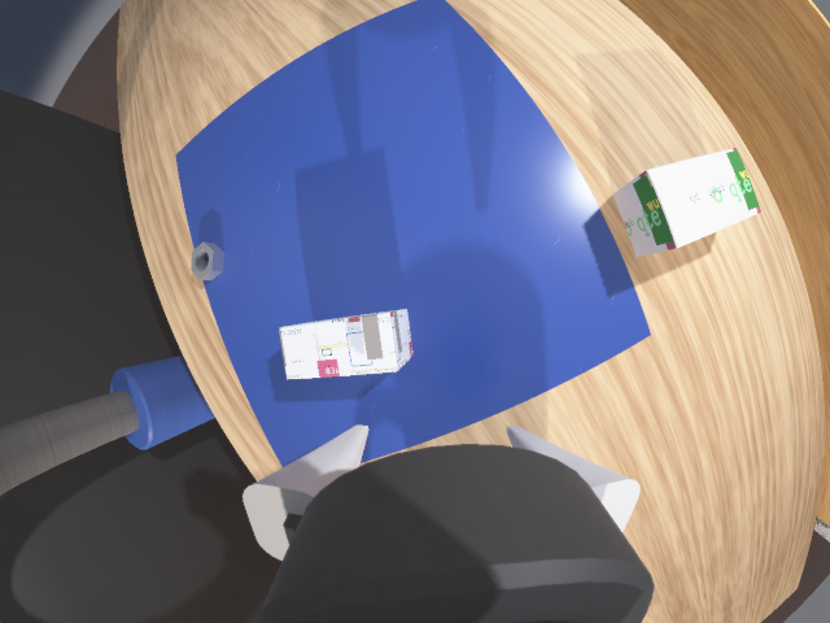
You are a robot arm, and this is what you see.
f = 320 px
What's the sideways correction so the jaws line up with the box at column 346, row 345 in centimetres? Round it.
left 4 centimetres
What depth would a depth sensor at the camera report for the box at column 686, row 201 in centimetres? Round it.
around 12 centimetres
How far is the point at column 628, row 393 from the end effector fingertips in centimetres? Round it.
around 14 centimetres
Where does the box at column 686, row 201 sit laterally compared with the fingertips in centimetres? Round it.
right 13 centimetres
